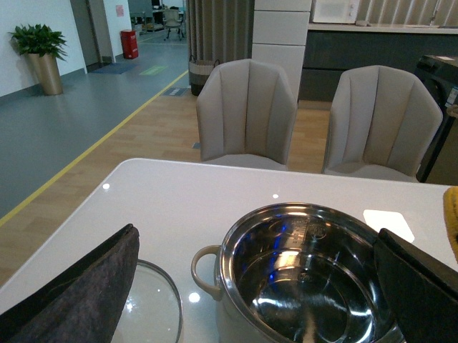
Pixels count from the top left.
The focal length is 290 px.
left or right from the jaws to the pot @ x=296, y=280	right
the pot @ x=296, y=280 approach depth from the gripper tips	0.228 m
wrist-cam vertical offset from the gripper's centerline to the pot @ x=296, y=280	down: 0.298 m
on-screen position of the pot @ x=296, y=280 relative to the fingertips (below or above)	below
